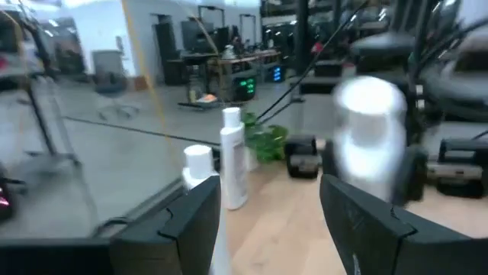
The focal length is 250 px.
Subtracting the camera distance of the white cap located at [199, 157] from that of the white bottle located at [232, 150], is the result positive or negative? Positive
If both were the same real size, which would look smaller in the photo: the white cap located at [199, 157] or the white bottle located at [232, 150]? The white bottle
